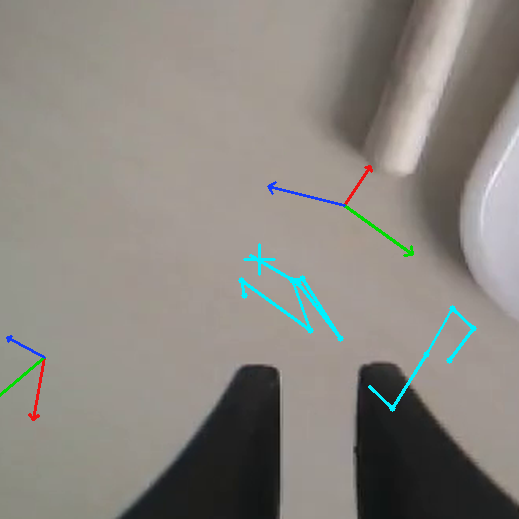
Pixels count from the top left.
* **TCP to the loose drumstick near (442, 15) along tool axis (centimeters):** 10.6
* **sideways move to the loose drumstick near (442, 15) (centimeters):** 3.3 right
